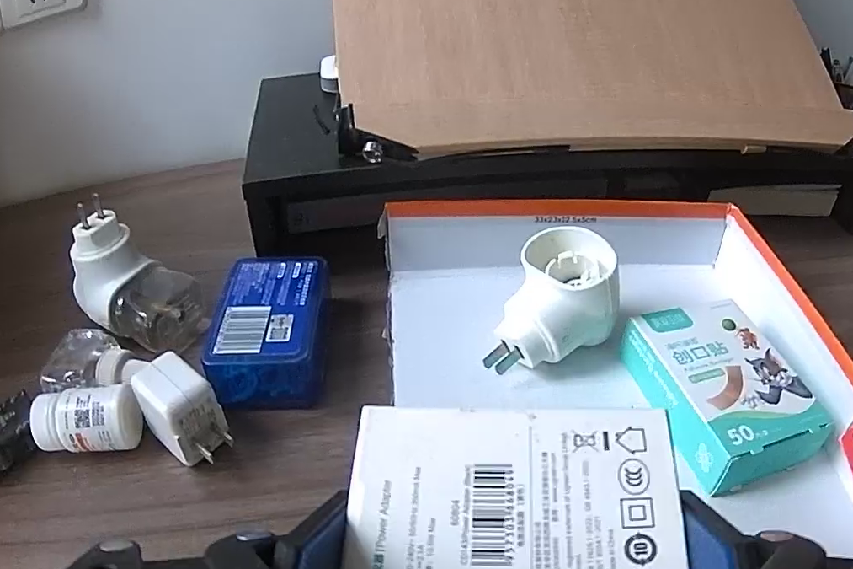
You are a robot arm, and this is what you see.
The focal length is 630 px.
Q: So to get the white adapter box at pixel (502, 536) to the white plug adapter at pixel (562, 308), are we moving it closer to the camera or farther from the camera?
A) farther
B) closer
A: A
Q: Hey, in this wrist-cam shot, is the white plug adapter down or up from the white adapter box at pixel (502, 536)?
A) down
B) up
A: B
Q: To place the white plug adapter at the horizontal centre of the image, should we move it left or right?
A) right
B) left
A: B
Q: In terms of width, is the white plug adapter smaller than 30 millimeters?
A) No
B) Yes
A: A
